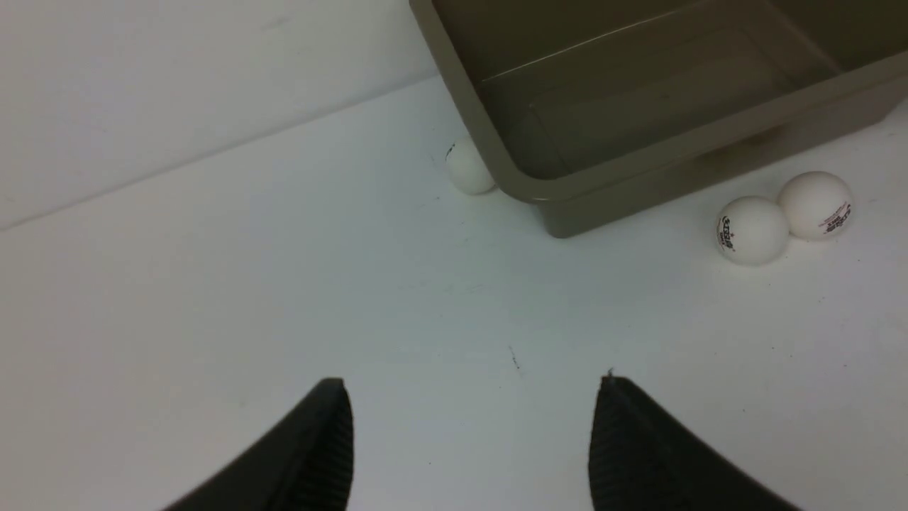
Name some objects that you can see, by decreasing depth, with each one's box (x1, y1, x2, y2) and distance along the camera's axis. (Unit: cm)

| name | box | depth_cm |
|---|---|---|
| dark brown plastic bin | [411, 0, 908, 237] | 47.8 |
| white ping pong ball | [445, 138, 495, 195] | 43.5 |
| white ping pong ball | [777, 172, 853, 241] | 37.0 |
| white ping pong ball | [716, 197, 790, 265] | 36.7 |

